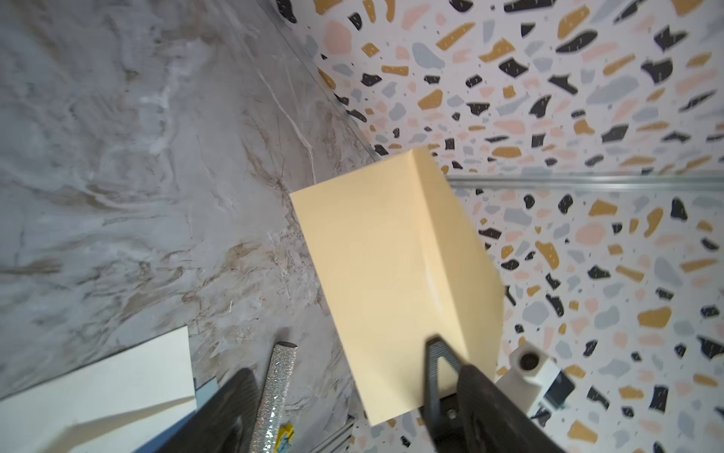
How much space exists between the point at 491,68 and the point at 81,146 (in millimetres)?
532

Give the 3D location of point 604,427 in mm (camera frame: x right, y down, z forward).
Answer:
(550, 396, 561)

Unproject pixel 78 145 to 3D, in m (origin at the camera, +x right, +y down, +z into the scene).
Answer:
(-0.244, -0.075, 0.221)

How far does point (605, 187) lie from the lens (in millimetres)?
645

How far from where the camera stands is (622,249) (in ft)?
2.012

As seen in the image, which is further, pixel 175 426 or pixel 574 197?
pixel 574 197

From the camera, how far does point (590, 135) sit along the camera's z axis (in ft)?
1.703

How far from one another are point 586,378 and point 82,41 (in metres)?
0.976

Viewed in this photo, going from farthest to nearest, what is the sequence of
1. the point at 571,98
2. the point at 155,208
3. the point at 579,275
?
the point at 579,275, the point at 571,98, the point at 155,208

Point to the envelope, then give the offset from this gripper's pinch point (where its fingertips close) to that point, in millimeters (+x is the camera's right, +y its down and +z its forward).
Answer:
(376, 274), offset (16, -20, 120)

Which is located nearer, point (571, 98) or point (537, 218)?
point (571, 98)

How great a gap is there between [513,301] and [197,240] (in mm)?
738

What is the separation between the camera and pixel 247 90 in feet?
1.160

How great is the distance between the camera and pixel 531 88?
0.437 meters

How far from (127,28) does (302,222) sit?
248 millimetres

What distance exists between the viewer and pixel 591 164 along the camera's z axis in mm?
606

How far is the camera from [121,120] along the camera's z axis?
244 millimetres

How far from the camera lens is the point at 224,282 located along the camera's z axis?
0.354 m
